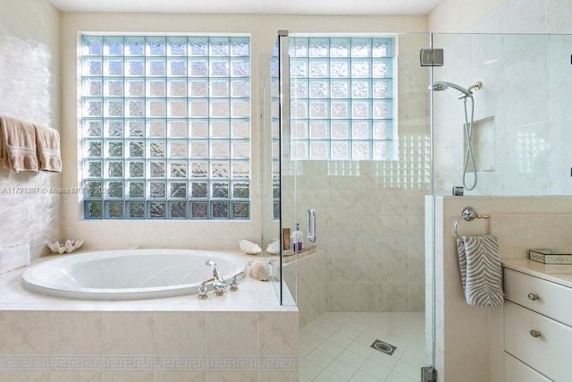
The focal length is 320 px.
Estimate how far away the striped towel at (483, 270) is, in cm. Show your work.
Endpoints: (477, 235), (484, 307)
True span ~ 36.3 cm
Apparent span = sqrt((484 - 477)**2 + (307 - 235)**2) = 72 px
Distance from the camera = focal length * true span / apparent span = 320 * 36.3 / 72 = 161.3 cm
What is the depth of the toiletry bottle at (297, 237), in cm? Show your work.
Endpoints: (297, 222), (297, 252)
True span ~ 16.3 cm
Apparent span = 252 - 222 = 30 px
Distance from the camera = focal length * true span / apparent span = 320 * 16.3 / 30 = 173.9 cm
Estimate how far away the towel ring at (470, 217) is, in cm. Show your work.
Endpoints: (456, 237), (489, 215)
True span ~ 21.4 cm
Apparent span = sqrt((489 - 456)**2 + (237 - 215)**2) = 40 px
Distance from the camera = focal length * true span / apparent span = 320 * 21.4 / 40 = 171.2 cm
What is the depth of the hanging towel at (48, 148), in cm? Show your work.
Endpoints: (46, 126), (51, 172)
True span ~ 35.9 cm
Apparent span = sqrt((51 - 46)**2 + (172 - 126)**2) = 46 px
Distance from the camera = focal length * true span / apparent span = 320 * 35.9 / 46 = 249.7 cm
